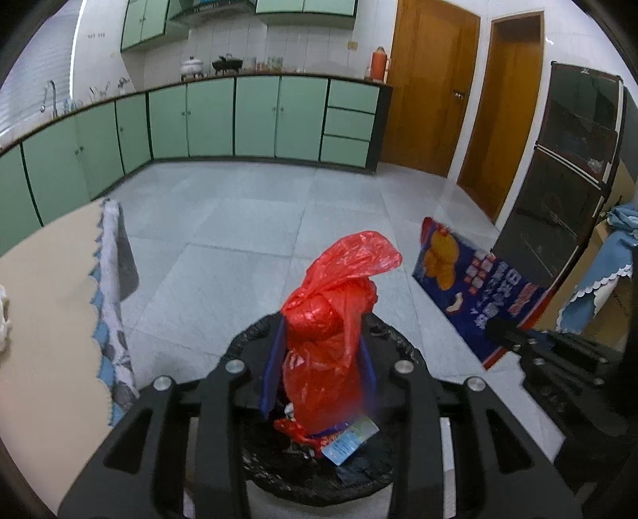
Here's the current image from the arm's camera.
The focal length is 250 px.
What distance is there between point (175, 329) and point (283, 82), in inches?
Approximately 69.7 inches.
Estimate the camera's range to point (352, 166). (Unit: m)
Its depth is about 1.901 meters.
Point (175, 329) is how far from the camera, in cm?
67.1 centimeters.
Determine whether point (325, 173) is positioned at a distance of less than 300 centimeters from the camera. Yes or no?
yes
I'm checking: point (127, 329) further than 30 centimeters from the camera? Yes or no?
yes
